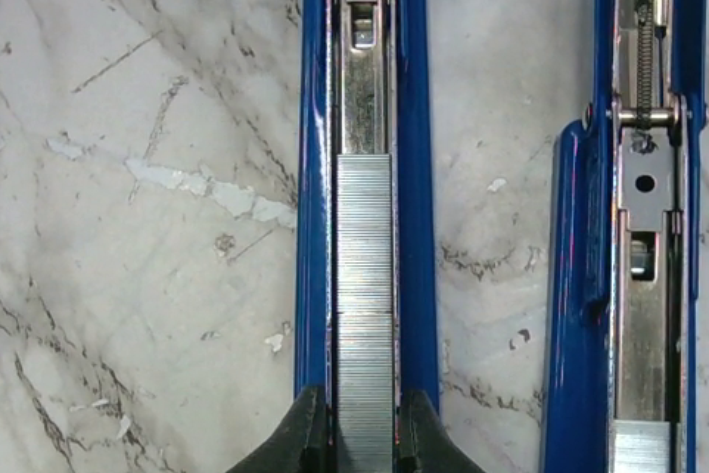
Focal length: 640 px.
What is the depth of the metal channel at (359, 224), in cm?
14.7
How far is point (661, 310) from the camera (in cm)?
13.3
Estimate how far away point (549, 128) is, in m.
0.165
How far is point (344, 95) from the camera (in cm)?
14.5
